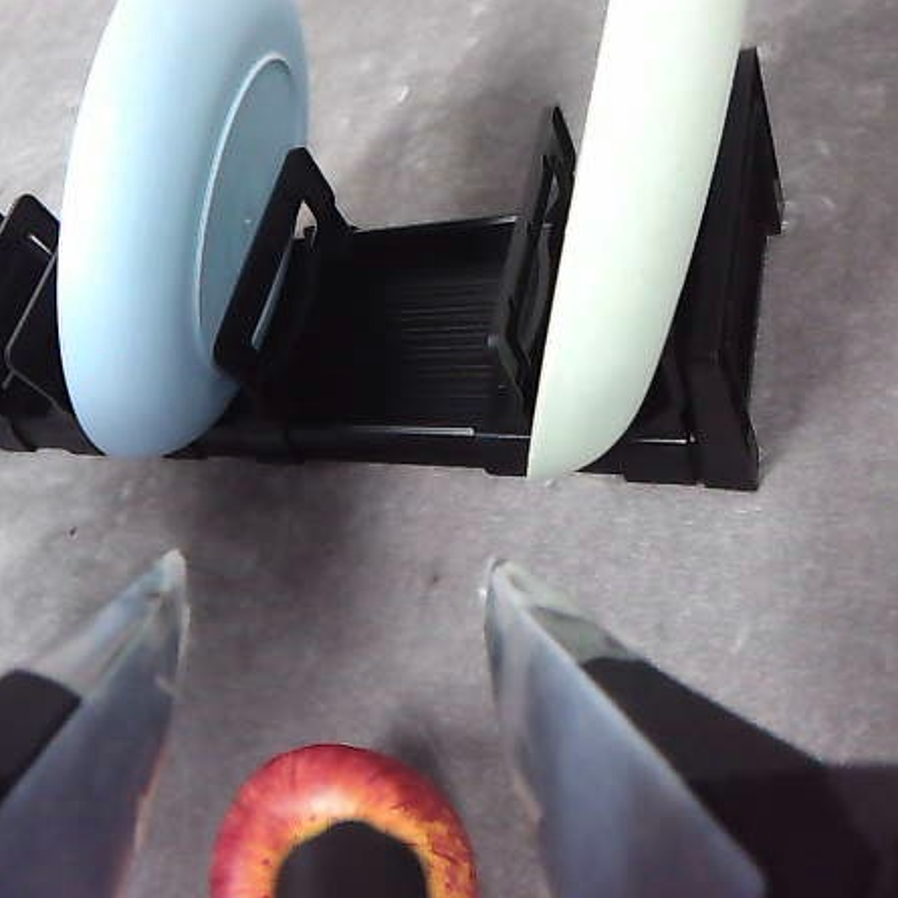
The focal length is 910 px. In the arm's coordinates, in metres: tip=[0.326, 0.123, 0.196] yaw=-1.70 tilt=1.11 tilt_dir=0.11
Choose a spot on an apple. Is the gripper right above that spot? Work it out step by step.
Apple: pixel (313, 806)
Where the gripper would land: (601, 866)
Offset right in the image ~ -0.064 m
Offset up in the image ~ 0.008 m
Image right, in the arm's axes = (cos(yaw), sin(yaw)) = (cos(-1.70), sin(-1.70)) = (-0.129, -0.992)
Image up, in the arm's axes = (-sin(yaw), cos(yaw)) = (0.992, -0.129)
Move = offset right * image right + offset up * image up = -0.064 * (-0.129, -0.992) + 0.008 * (0.992, -0.129) = (0.016, 0.062) m
Target = tip + move = (0.326, 0.123) + (0.016, 0.062) = (0.342, 0.185) m
Distance to move = sqrt(0.016**2 + 0.062**2) = 0.064 m
Lined up (within 0.02 m)? 0.064 >= 0.02, so no
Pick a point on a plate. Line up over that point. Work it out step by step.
Plate: pixel (192, 111)
Where the gripper would land: (601, 866)
Offset right in the image ~ -0.053 m
Offset up in the image ~ 0.172 m
Image right, in the arm's axes = (cos(yaw), sin(yaw)) = (cos(-1.70), sin(-1.70)) = (-0.129, -0.992)
Image up, in the arm's axes = (-sin(yaw), cos(yaw)) = (0.992, -0.129)
Move = offset right * image right + offset up * image up = -0.053 * (-0.129, -0.992) + 0.172 * (0.992, -0.129) = (0.177, 0.030) m
Target = tip + move = (0.326, 0.123) + (0.177, 0.030) = (0.503, 0.153) m
Distance to move = sqrt(0.177**2 + 0.030**2) = 0.180 m
Already lined up (within 0.02 m)? 0.180 >= 0.02, so no
